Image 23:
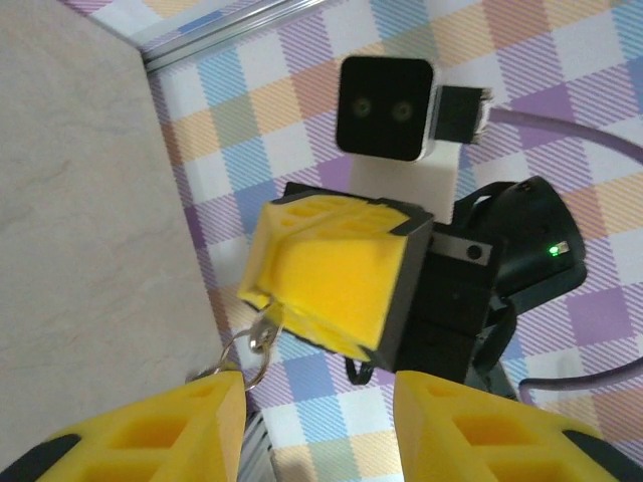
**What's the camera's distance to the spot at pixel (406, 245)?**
approx. 11.4 centimetres

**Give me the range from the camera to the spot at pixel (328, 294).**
approx. 10.3 centimetres

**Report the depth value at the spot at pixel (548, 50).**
approx. 65.1 centimetres

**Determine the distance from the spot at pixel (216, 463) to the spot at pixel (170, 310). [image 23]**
approx. 58.1 centimetres

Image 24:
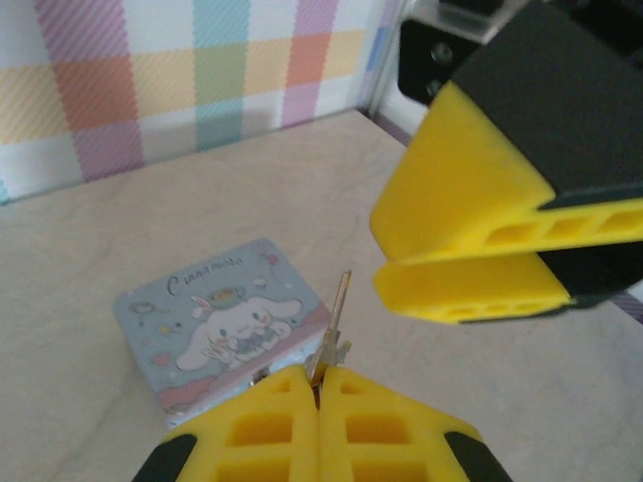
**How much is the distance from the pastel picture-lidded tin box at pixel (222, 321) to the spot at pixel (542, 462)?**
approx. 36.6 centimetres

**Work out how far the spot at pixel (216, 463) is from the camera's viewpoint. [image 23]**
approx. 7.0 centimetres

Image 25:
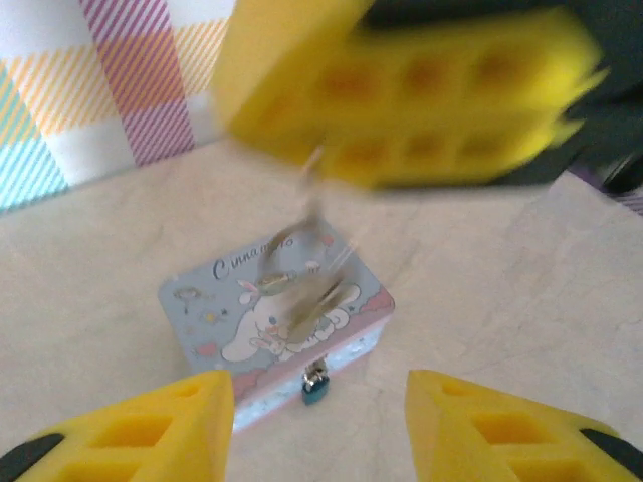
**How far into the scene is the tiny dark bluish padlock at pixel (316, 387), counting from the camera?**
approx. 33.6 centimetres

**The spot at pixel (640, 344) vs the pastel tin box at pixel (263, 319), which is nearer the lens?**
the pastel tin box at pixel (263, 319)

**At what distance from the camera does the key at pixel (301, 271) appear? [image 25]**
approx. 35.6 centimetres

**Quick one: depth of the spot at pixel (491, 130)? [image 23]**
approx. 67.2 centimetres

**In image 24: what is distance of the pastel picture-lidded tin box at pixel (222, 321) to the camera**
approx. 36.5 centimetres

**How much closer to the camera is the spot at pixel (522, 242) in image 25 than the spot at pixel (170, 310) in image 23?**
10.4 centimetres

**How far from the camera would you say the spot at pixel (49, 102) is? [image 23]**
approx. 48.9 centimetres

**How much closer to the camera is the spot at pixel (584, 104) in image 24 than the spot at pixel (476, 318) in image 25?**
35.0 centimetres

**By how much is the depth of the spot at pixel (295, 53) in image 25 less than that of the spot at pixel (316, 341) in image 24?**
35.0 centimetres

